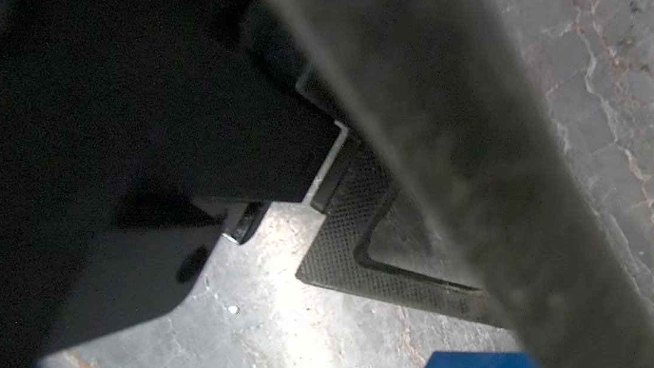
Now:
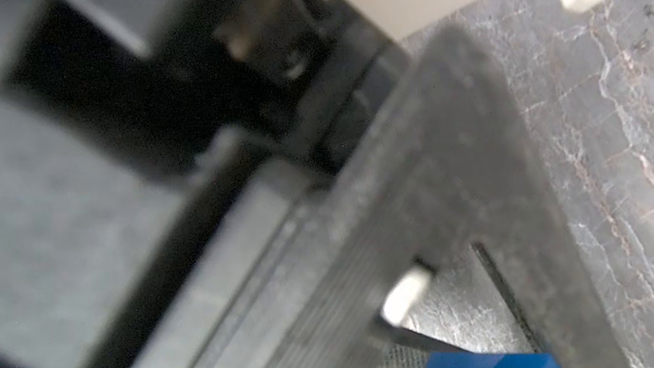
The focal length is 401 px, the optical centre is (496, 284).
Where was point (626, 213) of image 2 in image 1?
[611, 206]
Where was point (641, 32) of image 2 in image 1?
[627, 29]
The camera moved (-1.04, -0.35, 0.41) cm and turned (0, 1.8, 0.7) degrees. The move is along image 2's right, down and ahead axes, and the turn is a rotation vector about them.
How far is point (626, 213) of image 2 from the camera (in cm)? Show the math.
In image 1: (611, 206)
Lens distortion: small
With the camera's turn undone = (611, 206) rotated by (0, -1.8, -0.7) degrees = (597, 205)
Disparity in x = 597 - 626 = -29 px
Pixels from centre = 597 - 496 = 101 px
Depth = (focal length * move right - pixels from centre * move ahead) / disparity = (401 * (-1.04) - 101 * 0.41) / (-29) = (-417.04 - 41.41) / (-29) = -458.45 / (-29) = 15.8 cm
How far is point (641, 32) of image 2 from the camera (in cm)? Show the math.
In image 1: (627, 29)
Lens distortion: small, but non-square pixels can throw off triangulation
Depth: about 15.0 cm
